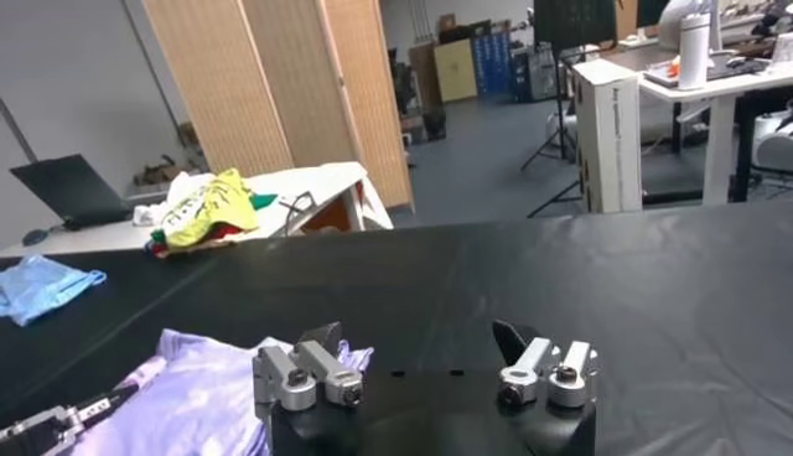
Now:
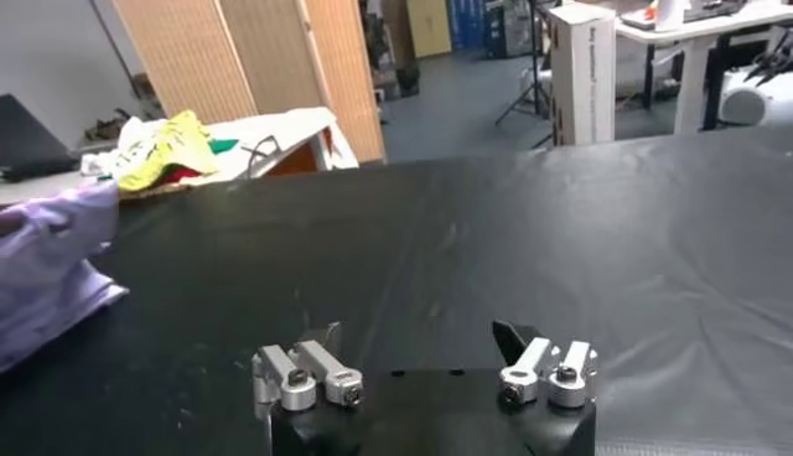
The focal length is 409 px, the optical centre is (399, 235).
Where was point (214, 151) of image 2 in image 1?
[255, 207]
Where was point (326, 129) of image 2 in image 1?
[358, 183]
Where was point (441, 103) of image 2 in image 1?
[468, 147]
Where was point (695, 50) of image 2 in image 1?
[721, 106]
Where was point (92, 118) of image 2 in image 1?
[140, 164]
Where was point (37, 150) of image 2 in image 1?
[96, 201]
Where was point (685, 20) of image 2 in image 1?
[709, 78]
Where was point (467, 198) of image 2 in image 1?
[496, 267]
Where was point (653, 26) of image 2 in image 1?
[677, 84]
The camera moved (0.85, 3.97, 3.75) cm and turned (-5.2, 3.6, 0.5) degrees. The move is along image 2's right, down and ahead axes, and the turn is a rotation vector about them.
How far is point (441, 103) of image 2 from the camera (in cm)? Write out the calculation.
Match in image 1: (468, 147)
Lens distortion: small
Without the rotation = (468, 147) rotated by (5.2, -3.6, -0.5) degrees = (442, 108)
Disparity in y = 108 - 103 = 5 px, too small to triangulate
Depth by eye: about 432.1 cm
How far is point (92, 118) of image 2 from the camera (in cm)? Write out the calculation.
Match in image 1: (140, 164)
Lens distortion: small
Without the rotation = (140, 164) rotated by (5.2, -3.6, -0.5) degrees = (96, 124)
Disparity in y = 124 - 118 = 6 px, too small to triangulate
Depth by eye: about 345.5 cm
